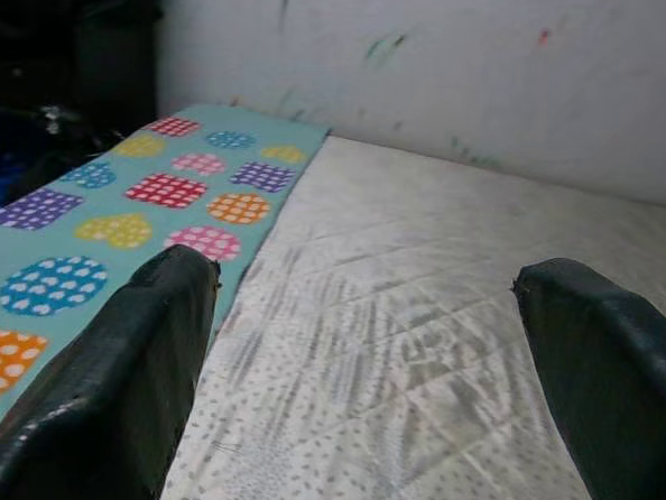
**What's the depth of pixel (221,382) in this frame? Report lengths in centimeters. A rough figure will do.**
55 cm

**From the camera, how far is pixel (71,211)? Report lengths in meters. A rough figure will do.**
0.82 m

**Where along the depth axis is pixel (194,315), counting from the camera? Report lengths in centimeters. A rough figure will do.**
9 cm

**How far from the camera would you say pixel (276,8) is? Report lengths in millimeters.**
1305 mm

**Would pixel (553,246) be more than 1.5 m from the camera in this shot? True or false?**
false

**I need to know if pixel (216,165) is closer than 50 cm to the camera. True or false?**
false

